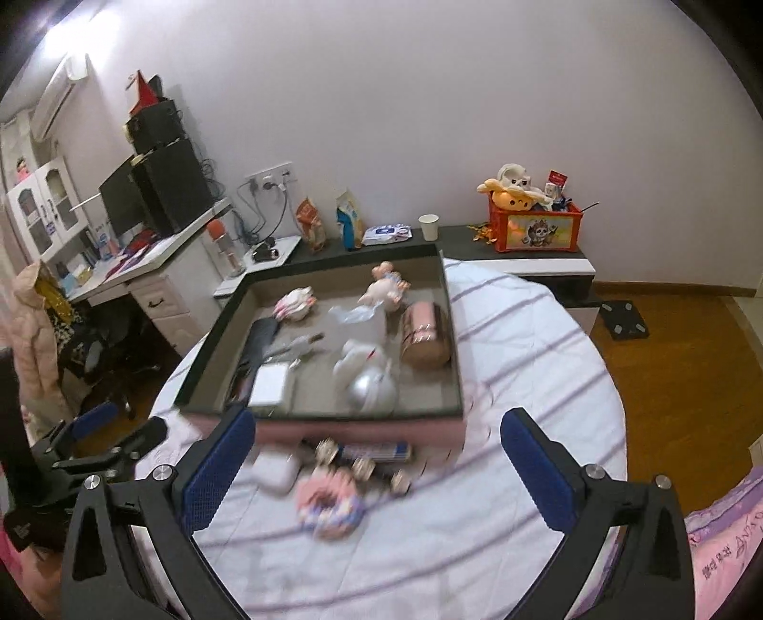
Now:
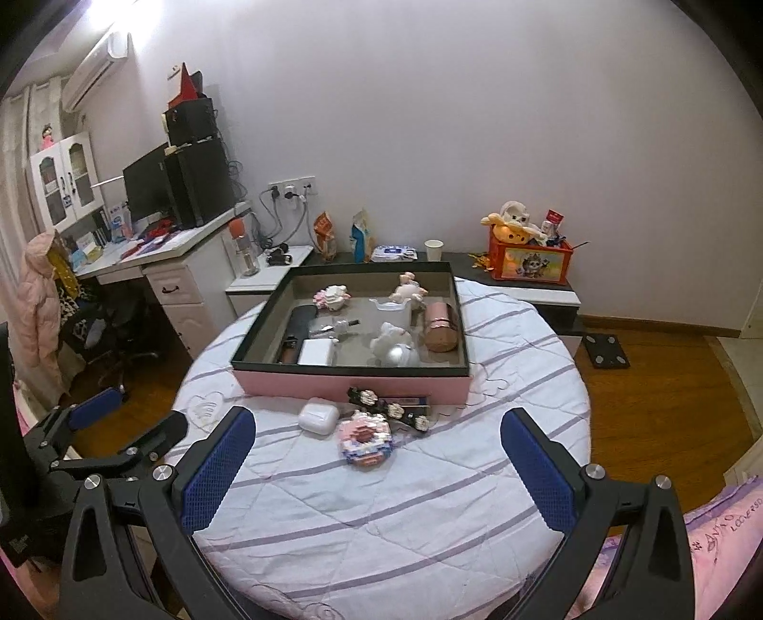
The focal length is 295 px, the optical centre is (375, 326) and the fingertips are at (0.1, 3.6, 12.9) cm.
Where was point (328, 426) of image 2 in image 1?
[286, 483]
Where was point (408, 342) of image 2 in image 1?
[381, 364]
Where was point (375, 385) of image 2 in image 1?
[339, 428]
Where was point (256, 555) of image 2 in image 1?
out of view
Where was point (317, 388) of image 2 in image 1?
[270, 435]
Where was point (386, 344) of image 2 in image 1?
[349, 373]
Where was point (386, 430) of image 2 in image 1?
[351, 494]
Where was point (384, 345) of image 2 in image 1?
[346, 374]
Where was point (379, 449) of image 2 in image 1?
[343, 520]
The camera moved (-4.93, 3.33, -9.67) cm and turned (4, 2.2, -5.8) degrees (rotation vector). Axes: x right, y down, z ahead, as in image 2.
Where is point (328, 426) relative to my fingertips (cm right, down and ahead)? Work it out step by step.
Same point in image 1: (286, 483)
Lens distortion: too large to triangulate
Depth: about 30.1 cm
Right of the camera: about -5.1 cm
Down from the camera: about 10.7 cm
From the fingertips = (right, down, depth) - fingertips = (-5.1, 10.7, 30.1) - (0.1, 3.6, 12.9) = (-5.2, 7.1, 17.2) cm
Between the fingers? no
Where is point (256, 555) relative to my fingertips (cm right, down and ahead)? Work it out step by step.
Same point in image 1: out of view, so can't triangulate
Depth: about 19.4 cm
Right of the camera: about -11.1 cm
Down from the camera: about 21.2 cm
From the fingertips = (right, down, depth) - fingertips = (-11.1, 21.2, 19.4) - (0.1, 3.6, 12.9) = (-11.2, 17.6, 6.5) cm
Between the fingers? no
